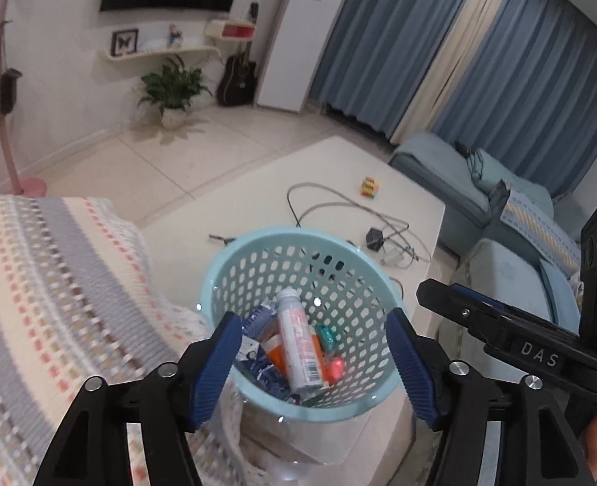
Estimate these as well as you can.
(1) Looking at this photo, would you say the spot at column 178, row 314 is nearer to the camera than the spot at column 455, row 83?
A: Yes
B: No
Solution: A
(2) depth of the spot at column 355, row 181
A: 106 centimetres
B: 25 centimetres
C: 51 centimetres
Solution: A
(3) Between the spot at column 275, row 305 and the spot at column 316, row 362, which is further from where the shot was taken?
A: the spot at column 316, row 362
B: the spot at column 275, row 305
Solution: B
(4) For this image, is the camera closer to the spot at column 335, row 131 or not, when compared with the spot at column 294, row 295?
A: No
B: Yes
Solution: A
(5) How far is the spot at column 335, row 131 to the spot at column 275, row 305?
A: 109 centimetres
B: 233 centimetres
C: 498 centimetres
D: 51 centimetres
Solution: B
